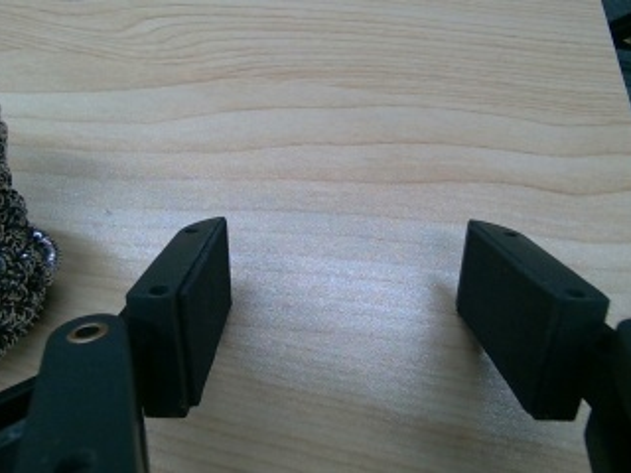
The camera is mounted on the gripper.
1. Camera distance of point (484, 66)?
Along the camera's viewing axis, point (484, 66) is 6.0 in out.
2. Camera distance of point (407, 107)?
Along the camera's viewing axis, point (407, 107) is 5.6 in out.
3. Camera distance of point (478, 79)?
Along the camera's viewing axis, point (478, 79) is 5.8 in out.
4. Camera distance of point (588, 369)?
Along the camera's viewing axis, point (588, 369) is 2.6 in out.
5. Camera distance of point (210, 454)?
Along the camera's viewing axis, point (210, 454) is 3.6 in out.
